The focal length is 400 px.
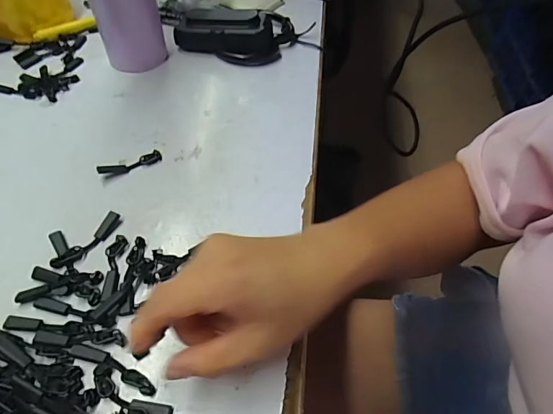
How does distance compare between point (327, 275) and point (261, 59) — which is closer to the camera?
point (327, 275)

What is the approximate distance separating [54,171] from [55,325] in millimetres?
149

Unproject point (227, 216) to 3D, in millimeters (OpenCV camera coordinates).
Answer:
(-39, 8, 322)

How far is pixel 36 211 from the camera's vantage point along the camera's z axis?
32.4 cm

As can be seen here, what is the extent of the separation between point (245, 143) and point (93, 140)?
0.14 metres

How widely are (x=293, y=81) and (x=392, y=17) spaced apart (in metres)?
0.46

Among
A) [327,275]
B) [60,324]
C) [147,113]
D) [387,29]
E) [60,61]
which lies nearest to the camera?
[327,275]

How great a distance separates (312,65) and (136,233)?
27.4 centimetres

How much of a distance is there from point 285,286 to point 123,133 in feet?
0.84

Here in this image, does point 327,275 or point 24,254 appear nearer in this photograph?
point 327,275

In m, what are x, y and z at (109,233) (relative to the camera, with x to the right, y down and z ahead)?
(-0.128, 0.020, 0.308)

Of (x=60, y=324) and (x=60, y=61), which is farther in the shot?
(x=60, y=61)

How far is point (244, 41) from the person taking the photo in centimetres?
43.5

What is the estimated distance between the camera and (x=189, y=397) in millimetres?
240

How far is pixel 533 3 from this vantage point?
1.14 metres

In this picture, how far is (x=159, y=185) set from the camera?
34.0 centimetres

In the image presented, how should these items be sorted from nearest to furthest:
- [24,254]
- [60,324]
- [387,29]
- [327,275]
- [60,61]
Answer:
[327,275]
[60,324]
[24,254]
[60,61]
[387,29]

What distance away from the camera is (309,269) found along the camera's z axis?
0.22 meters

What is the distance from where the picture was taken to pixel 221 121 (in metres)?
0.39

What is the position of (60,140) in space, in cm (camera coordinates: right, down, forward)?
(-19.9, -6.2, 37.3)

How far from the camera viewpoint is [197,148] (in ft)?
1.20

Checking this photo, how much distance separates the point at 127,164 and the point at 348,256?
0.727 ft

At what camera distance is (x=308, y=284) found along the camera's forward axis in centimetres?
21.3
